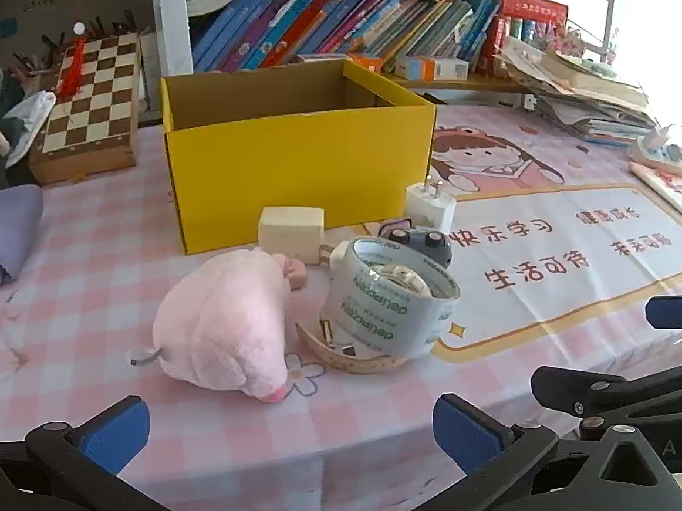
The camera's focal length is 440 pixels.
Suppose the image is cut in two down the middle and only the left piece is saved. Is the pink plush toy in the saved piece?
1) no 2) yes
2
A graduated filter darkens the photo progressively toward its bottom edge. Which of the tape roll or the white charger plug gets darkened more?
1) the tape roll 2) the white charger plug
1
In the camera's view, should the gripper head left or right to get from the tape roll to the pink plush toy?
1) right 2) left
2
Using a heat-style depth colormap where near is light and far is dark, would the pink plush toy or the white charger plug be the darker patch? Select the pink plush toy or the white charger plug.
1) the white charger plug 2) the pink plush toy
1
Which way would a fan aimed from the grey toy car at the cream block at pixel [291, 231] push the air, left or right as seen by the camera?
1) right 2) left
2
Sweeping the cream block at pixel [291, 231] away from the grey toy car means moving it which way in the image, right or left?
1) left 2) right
1
